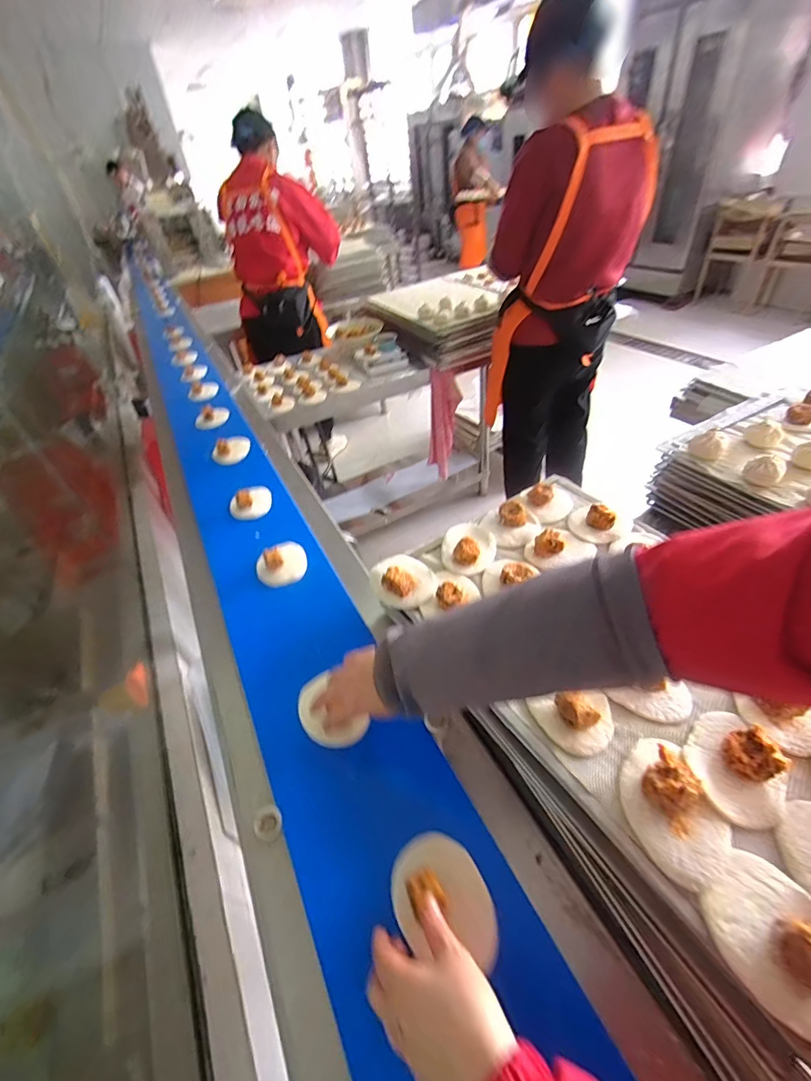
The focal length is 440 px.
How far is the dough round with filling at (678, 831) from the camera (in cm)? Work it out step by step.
Endpoints: (630, 749), (712, 880)
True size ≈ 14.1 cm
Apparent size = √((712 − 630)² + (880 − 749)²) = 155 px
Depth = focal length × true size / apparent size = 440 × 14.1 / 155 = 40.0 cm
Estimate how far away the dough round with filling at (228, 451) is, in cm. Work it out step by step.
Endpoints: (212, 450), (250, 450)
True size ≈ 9.8 cm
Apparent size = 250 − 212 = 38 px
Depth = focal length × true size / apparent size = 440 × 9.8 / 38 = 113.5 cm
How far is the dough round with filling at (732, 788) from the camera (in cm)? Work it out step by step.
Endpoints: (693, 724), (782, 812)
True size ≈ 12.0 cm
Apparent size = √((782 − 693)² + (812 − 724)²) = 125 px
Depth = focal length × true size / apparent size = 440 × 12.0 / 125 = 42.2 cm
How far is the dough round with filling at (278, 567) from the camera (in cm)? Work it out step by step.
Endpoints: (256, 564), (307, 564)
True size ≈ 9.6 cm
Apparent size = 307 − 256 = 51 px
Depth = focal length × true size / apparent size = 440 × 9.6 / 51 = 82.8 cm
